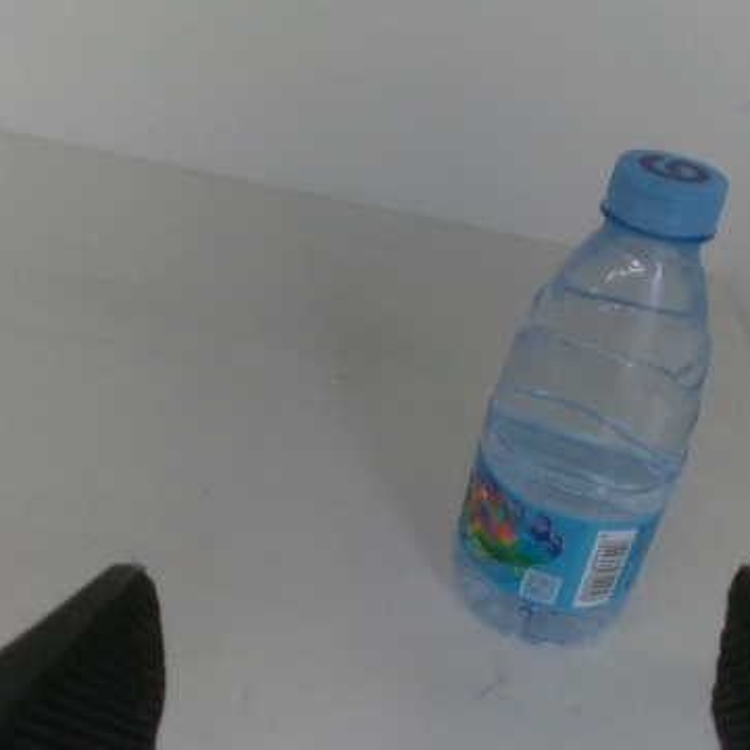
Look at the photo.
(1) For my lab report, what is the width of the bottle at x=594, y=398? Roughly is fine.
Solution: 0.06 m
